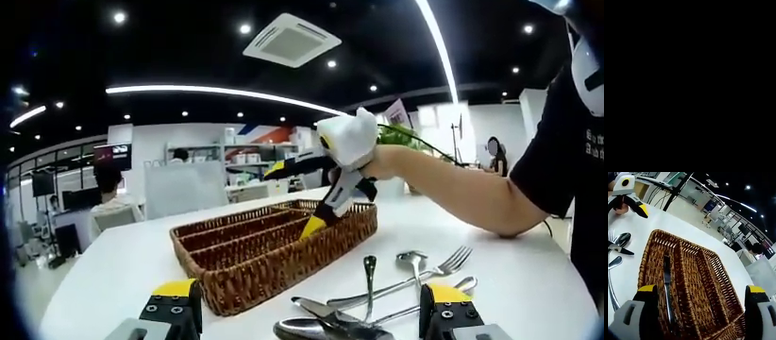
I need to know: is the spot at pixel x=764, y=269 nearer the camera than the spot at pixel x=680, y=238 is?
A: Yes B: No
B

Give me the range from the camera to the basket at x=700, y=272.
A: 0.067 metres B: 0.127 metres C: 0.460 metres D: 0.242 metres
D

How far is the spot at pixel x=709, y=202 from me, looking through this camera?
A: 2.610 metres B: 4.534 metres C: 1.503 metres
B

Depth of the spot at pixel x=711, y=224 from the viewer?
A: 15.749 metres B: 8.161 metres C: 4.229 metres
C

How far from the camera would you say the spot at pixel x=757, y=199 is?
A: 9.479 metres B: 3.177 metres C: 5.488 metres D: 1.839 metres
D

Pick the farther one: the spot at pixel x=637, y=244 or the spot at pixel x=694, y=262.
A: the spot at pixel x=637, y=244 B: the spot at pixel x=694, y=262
B

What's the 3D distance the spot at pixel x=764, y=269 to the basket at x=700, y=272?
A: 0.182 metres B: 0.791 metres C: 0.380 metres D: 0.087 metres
B

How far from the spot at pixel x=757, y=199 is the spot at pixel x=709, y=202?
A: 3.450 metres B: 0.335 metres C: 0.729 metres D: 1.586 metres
A

